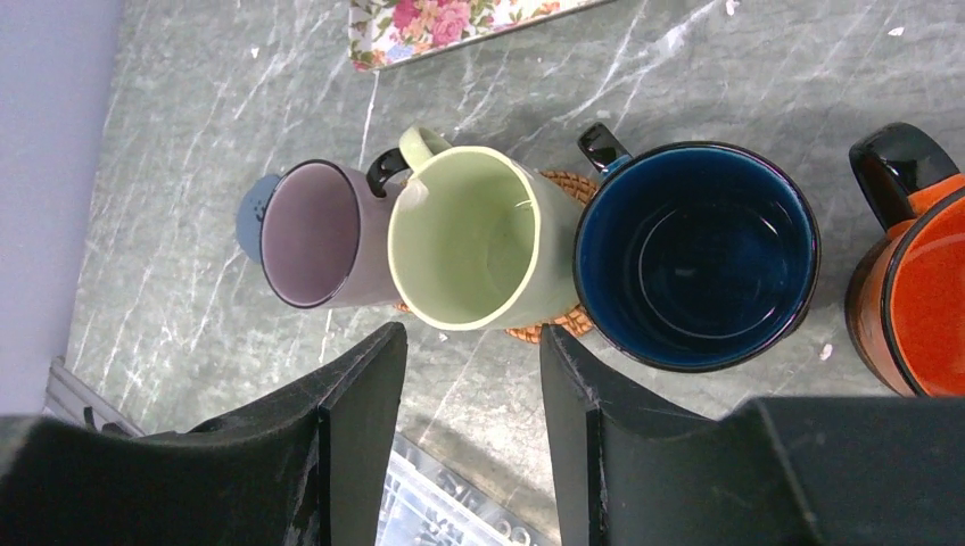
> Of the glossy mauve-grey ceramic mug seen at [327, 215] and the navy blue mug seen at [694, 266], which would the gripper's fingertips have to travel a shorter distance to reach?
the navy blue mug
> To get to the pale green-cream glazed mug seen at [484, 218], must the glossy mauve-grey ceramic mug seen at [327, 215] move right or left in the picture?
right
